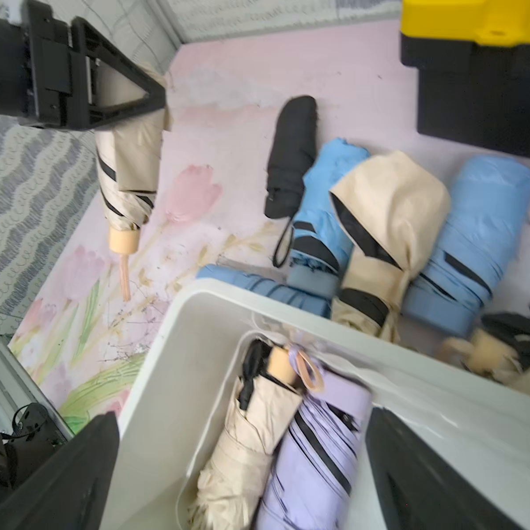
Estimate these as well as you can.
Seen in this image, does the gripper lie left or right of the white storage box at pixel (515, 468)? Answer in JSON.
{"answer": "left"}
Compared with the white storage box at pixel (515, 468), is the umbrella at pixel (391, 199) further right or left in the photo? Answer in JSON.
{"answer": "left"}
Toward the umbrella at pixel (391, 199) in the image: is the white storage box at pixel (515, 468) moved up or down? Answer in JSON.
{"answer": "up"}
